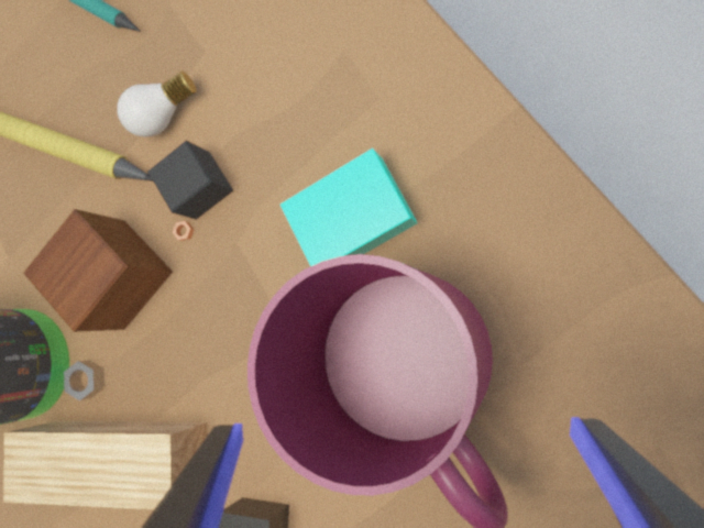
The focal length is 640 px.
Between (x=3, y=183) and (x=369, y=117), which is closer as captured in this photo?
(x=369, y=117)

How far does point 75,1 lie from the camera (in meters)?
0.382

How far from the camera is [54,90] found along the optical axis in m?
0.392

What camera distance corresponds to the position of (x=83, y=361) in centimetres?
36.4

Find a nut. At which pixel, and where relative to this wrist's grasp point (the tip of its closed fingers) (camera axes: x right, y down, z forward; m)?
(178,229), offset (-0.109, -0.055, 0.220)

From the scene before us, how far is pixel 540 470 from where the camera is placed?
0.299 meters

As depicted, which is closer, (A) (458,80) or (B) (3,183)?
(A) (458,80)

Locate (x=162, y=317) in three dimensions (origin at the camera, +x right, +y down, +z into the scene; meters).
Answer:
(-0.107, 0.030, 0.360)

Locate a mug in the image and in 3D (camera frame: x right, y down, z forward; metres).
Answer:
[375, 382], at (0.012, 0.059, 0.320)

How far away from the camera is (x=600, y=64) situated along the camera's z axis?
1.031 m

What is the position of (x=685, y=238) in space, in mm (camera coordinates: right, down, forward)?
(513, -40, 977)

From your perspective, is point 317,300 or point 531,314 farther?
point 531,314

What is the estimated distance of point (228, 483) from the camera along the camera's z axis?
122 mm

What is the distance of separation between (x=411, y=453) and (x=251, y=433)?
0.102 meters

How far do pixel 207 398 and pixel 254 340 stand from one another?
0.120 meters

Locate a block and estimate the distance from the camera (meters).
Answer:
(349, 210), 0.312 meters

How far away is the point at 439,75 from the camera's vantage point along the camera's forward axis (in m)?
0.327

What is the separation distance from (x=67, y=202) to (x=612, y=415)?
0.323 m

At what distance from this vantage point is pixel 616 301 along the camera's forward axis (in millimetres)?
296

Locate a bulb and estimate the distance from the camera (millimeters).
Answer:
[153,105], 345 millimeters
